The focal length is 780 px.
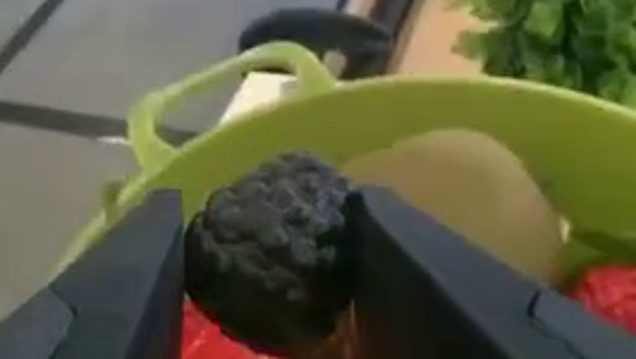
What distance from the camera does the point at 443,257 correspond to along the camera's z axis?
0.086 m

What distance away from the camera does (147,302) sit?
7.1 cm

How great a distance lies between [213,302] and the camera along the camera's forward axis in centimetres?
10.2

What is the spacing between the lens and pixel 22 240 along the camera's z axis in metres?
1.578

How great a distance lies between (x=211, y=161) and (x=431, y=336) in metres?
0.111

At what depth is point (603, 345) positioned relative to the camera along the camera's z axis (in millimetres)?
69

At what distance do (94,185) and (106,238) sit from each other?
5.380 ft

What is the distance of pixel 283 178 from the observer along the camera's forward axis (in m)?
0.106

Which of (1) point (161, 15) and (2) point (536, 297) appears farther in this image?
(1) point (161, 15)

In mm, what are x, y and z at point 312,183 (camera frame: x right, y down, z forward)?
(-1, 0, 106)

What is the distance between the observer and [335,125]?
0.184 m

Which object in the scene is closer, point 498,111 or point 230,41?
point 498,111

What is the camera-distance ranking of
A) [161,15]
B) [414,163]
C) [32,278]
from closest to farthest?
[414,163] → [32,278] → [161,15]

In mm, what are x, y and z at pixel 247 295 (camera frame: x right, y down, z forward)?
(-9, 14, 100)

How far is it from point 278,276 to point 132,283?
0.093ft

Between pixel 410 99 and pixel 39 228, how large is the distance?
5.056ft

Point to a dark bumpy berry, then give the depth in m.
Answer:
(271, 247), 0.100 m

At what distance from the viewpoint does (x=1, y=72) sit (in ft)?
6.526
